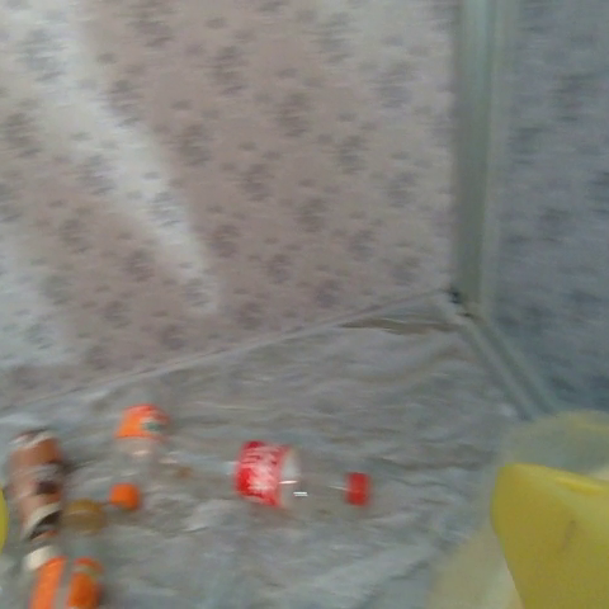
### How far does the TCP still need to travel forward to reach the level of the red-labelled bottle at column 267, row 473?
29.8 cm

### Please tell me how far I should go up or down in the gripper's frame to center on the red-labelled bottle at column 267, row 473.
Down: 28.4 cm

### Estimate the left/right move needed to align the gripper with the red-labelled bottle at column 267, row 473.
Right: 2.4 cm

